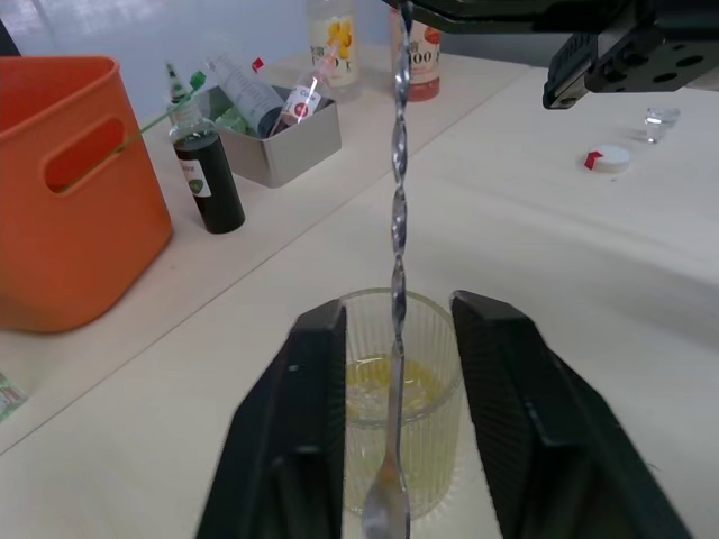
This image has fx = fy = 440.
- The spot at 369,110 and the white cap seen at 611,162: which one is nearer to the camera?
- the white cap seen at 611,162
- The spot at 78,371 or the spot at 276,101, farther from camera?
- the spot at 276,101
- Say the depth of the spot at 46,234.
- 11.0 inches
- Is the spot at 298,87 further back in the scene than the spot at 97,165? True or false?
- true
